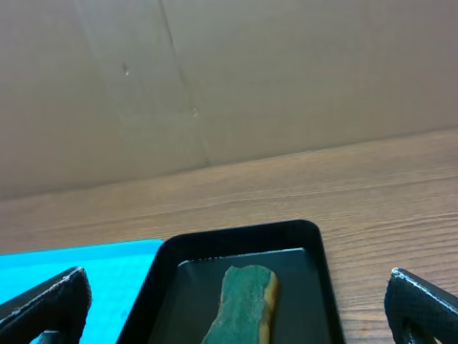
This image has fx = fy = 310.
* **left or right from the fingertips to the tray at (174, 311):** left
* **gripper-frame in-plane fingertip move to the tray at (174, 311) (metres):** left 0.066, down 0.197
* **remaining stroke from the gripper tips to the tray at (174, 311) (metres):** 0.160
